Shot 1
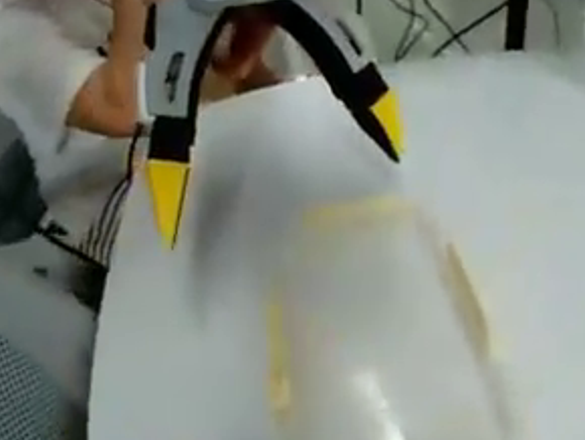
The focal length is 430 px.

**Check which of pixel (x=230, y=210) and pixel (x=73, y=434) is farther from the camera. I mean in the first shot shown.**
Pixel (x=230, y=210).

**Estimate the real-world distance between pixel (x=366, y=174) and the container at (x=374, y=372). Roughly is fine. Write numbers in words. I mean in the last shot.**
Sixteen centimetres.

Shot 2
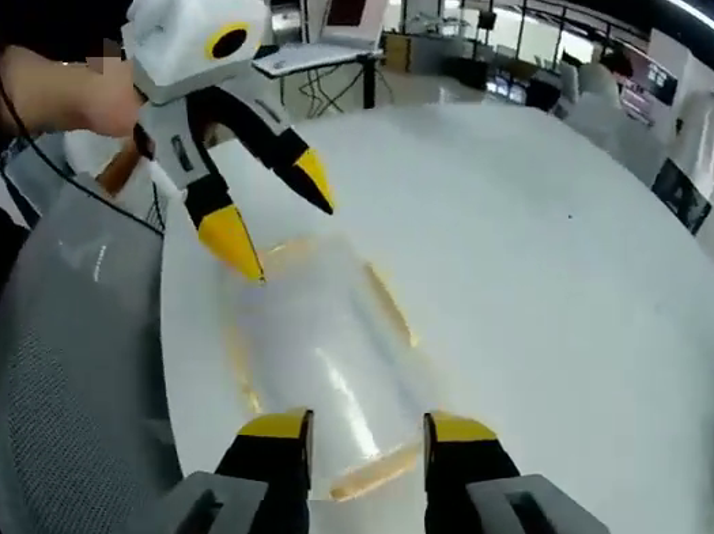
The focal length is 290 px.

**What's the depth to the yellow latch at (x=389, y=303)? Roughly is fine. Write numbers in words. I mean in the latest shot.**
Twenty-eight centimetres.

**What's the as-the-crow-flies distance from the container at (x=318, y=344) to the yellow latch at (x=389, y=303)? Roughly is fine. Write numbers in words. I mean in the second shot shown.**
Eight centimetres.

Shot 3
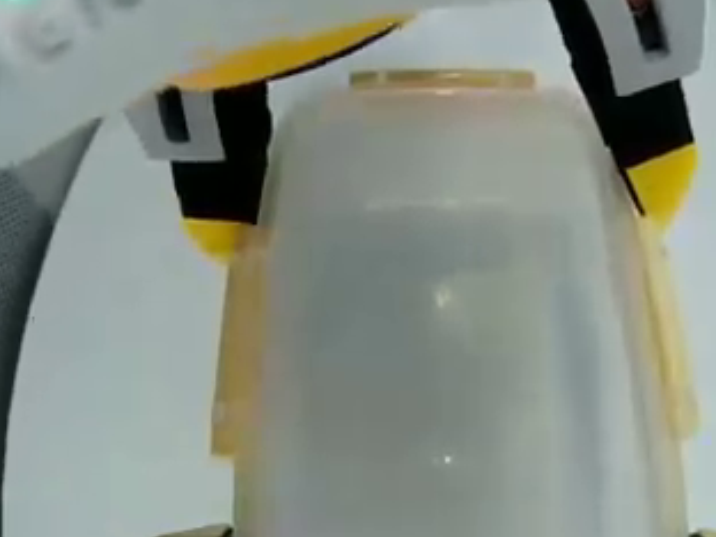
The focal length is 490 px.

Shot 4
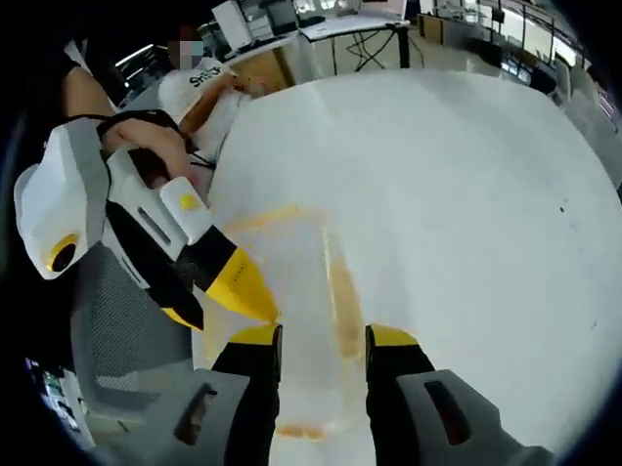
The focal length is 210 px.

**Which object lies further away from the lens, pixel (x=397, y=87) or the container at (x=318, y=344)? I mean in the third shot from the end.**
Pixel (x=397, y=87).

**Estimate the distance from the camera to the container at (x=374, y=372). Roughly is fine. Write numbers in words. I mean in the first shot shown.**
Twenty centimetres.

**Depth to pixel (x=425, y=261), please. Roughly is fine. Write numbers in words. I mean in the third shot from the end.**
Thirty-two centimetres.

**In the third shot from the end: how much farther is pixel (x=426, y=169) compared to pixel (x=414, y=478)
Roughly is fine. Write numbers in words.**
Twenty-eight centimetres.

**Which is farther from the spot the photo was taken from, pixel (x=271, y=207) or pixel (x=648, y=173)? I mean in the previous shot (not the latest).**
Pixel (x=271, y=207).

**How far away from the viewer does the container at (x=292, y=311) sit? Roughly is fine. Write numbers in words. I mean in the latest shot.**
Twenty-one centimetres.

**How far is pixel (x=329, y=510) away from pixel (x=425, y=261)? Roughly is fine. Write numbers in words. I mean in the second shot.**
Twenty-six centimetres.

